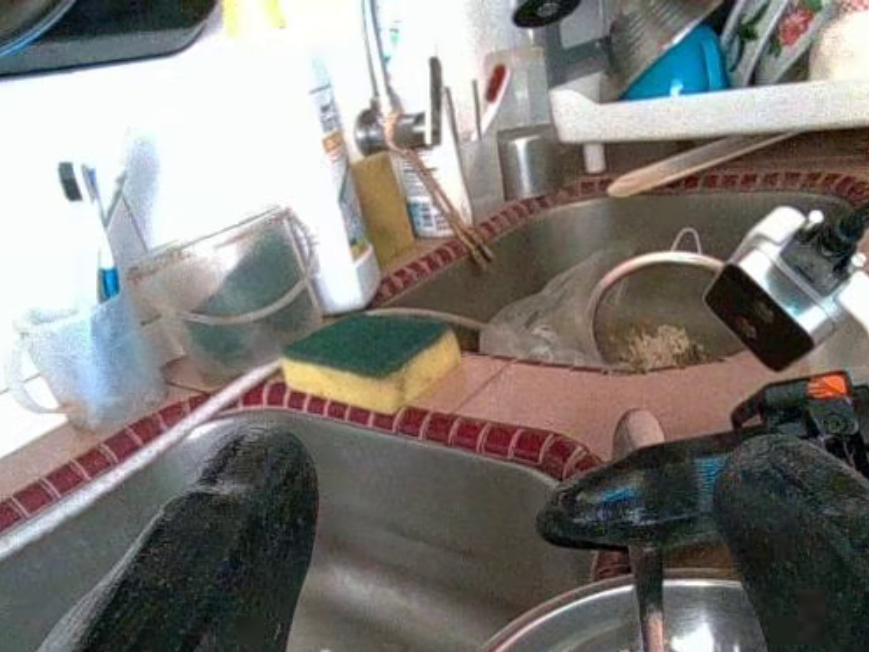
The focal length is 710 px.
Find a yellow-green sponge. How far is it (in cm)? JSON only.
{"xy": [374, 363], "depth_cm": 41.3}
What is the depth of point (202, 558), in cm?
6.9
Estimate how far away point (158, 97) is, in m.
0.504
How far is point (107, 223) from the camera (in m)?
0.422
